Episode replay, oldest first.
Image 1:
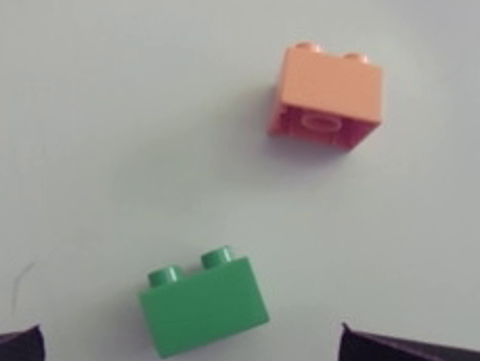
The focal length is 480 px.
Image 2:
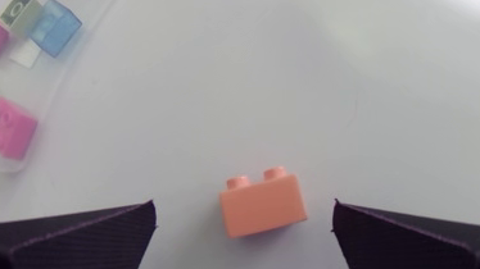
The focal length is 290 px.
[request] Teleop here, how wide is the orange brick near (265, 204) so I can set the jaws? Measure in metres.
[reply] Approx. 0.019 m.
